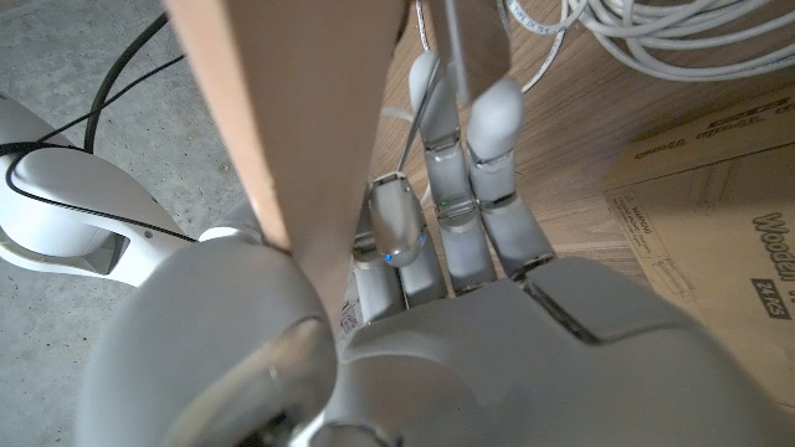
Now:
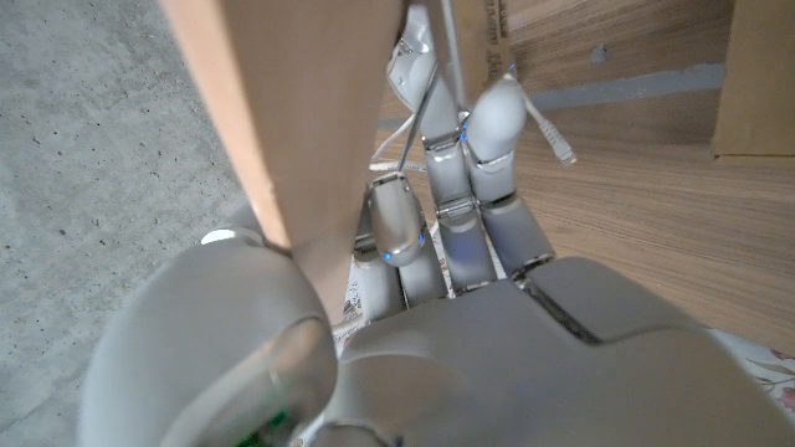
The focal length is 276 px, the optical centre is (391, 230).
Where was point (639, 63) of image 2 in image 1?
hidden
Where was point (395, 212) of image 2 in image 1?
moved
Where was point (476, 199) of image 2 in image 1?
moved
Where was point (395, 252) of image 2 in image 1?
moved
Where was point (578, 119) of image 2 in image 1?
hidden
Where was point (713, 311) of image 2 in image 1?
out of view
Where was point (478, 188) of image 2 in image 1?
moved
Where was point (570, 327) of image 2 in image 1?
on the gripper
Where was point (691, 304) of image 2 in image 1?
out of view
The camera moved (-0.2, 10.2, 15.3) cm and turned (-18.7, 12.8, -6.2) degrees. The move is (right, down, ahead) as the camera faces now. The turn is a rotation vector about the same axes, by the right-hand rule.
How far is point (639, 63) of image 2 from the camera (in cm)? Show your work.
In image 1: hidden, so can't triangulate
Depth by eye ≈ 23.0 cm
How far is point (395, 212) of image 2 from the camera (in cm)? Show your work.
In image 1: it moved, so can't triangulate
Depth by eye ≈ 9.4 cm
